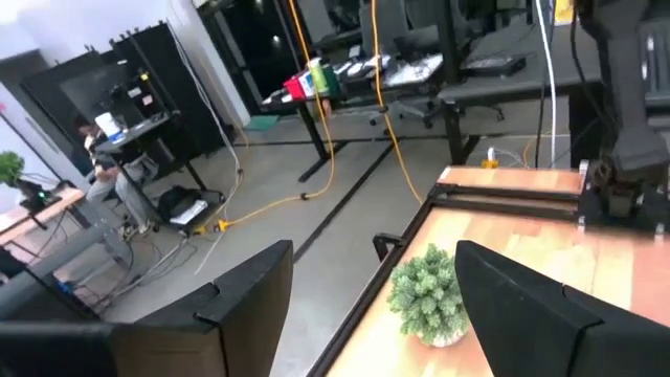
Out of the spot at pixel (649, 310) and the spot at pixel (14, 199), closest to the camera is the spot at pixel (649, 310).
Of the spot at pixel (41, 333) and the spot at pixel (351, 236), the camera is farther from the spot at pixel (351, 236).
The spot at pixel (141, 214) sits 3.57 m from the camera.
